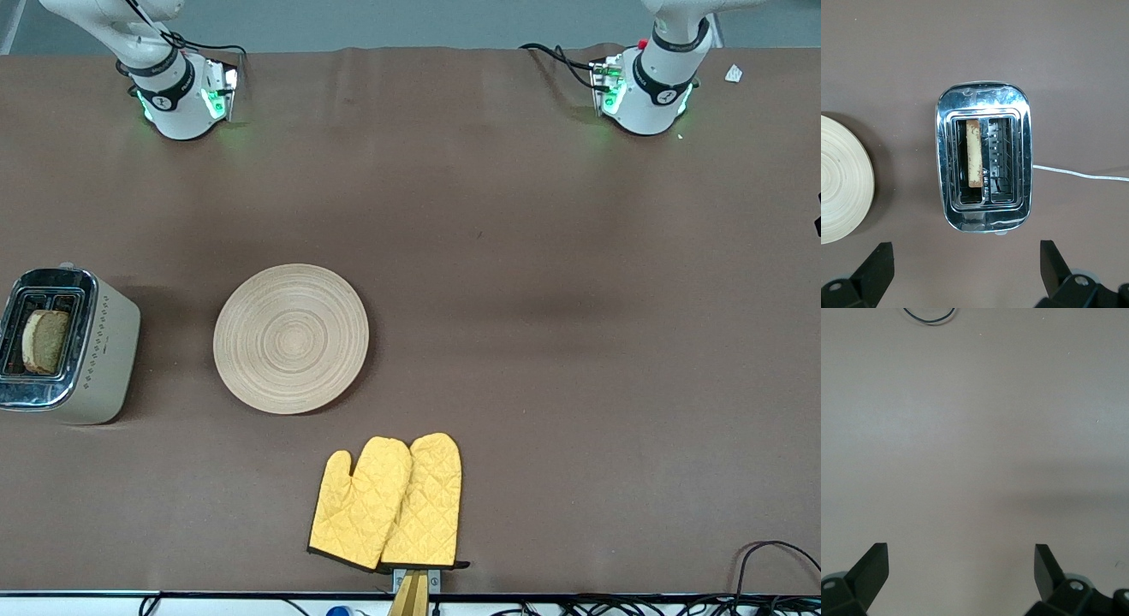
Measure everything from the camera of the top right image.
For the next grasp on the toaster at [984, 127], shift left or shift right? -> Right
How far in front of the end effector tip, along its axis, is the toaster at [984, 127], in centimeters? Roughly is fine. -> About 24cm
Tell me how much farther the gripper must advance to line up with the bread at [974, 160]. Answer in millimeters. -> About 234mm
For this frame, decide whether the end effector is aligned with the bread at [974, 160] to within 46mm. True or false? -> True
